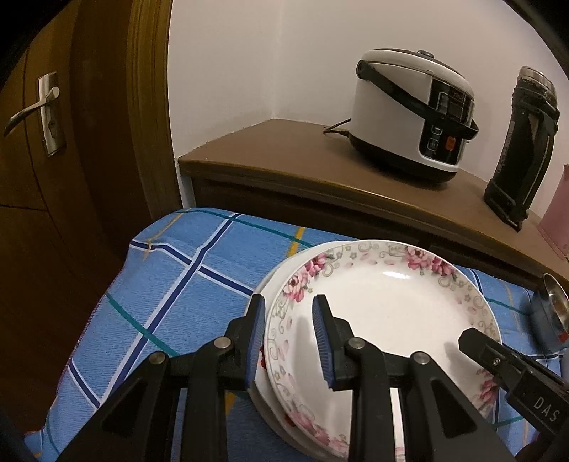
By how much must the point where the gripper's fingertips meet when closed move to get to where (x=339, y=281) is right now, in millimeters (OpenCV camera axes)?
(42, -5, 39)

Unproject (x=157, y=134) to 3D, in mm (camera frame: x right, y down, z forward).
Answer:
(-167, -142, 219)

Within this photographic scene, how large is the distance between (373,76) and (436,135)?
11.8cm

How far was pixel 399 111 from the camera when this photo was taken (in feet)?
0.727

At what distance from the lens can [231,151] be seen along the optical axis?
0.309 meters

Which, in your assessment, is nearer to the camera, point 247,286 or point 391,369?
point 391,369

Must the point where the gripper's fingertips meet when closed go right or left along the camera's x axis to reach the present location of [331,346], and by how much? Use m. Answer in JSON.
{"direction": "right", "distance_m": 0.017}

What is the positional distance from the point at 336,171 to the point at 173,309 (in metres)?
0.252

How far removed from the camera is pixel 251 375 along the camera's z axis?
7.0 centimetres

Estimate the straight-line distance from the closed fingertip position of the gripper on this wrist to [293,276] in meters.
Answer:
0.021

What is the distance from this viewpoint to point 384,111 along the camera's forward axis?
0.781ft

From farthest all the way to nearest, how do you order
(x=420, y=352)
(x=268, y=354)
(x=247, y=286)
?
(x=247, y=286) > (x=268, y=354) > (x=420, y=352)

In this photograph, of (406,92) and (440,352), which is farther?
(406,92)

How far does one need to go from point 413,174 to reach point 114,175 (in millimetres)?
444

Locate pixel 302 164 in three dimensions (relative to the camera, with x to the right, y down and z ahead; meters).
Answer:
(0.021, -0.110, 0.285)

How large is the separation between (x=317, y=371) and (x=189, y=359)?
7.9 cm

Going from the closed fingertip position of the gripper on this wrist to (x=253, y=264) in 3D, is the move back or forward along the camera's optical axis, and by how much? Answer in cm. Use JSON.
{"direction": "forward", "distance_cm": 6.7}

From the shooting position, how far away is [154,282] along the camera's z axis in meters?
0.168

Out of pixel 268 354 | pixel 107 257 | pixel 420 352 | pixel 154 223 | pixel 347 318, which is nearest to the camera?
pixel 420 352

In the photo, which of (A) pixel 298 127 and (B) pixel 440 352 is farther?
(A) pixel 298 127

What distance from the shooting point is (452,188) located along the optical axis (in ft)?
1.024

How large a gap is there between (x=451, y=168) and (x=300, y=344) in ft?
1.080

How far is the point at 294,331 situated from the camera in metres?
0.134

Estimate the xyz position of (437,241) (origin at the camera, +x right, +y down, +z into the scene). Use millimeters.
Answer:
(204, -4, 245)

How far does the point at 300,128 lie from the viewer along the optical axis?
0.476 m

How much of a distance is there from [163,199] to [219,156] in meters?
0.102

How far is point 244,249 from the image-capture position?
0.210m
